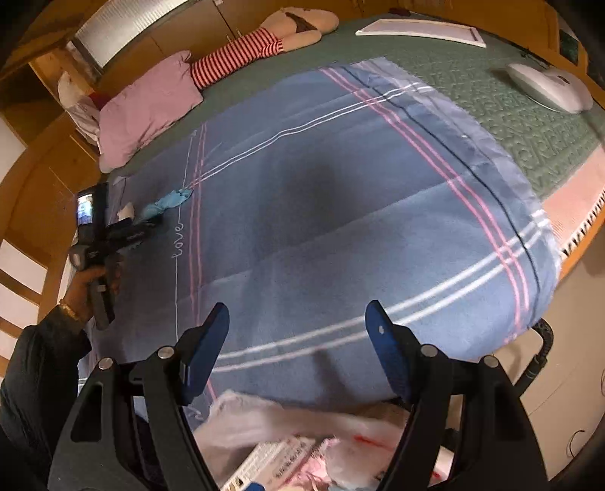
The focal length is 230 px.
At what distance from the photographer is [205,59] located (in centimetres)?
72.0

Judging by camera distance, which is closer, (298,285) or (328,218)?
(298,285)

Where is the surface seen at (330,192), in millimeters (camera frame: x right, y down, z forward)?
(35, -61, 262)

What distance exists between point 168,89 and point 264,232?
2.853ft

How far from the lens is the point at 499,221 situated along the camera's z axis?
17.2 cm

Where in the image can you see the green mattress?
(510, 125)

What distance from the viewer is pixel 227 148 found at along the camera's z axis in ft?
1.314

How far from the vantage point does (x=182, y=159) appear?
0.468 m

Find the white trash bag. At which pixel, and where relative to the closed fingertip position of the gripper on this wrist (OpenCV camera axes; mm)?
(264, 419), offset (-25, 81, -6)

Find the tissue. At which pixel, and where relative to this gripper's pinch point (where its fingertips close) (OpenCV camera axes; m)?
(126, 211), offset (-0.387, -0.113, 0.281)

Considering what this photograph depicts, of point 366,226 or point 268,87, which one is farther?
point 268,87

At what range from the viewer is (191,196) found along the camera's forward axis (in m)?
0.368

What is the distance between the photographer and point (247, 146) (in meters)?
0.378

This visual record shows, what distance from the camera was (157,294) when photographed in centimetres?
28.9

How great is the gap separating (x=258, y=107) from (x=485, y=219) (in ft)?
1.587

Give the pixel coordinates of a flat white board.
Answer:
(420, 32)

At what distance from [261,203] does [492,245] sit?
0.891 feet

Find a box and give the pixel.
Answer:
(272, 460)

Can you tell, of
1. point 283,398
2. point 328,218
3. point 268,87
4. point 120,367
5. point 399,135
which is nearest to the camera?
point 120,367

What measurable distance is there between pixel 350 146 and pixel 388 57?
39.8cm

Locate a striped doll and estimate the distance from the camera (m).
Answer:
[246, 52], 0.710 m

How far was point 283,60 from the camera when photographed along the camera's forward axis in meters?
0.633

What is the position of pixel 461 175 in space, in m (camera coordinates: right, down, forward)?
(0.184, -0.079, 0.209)
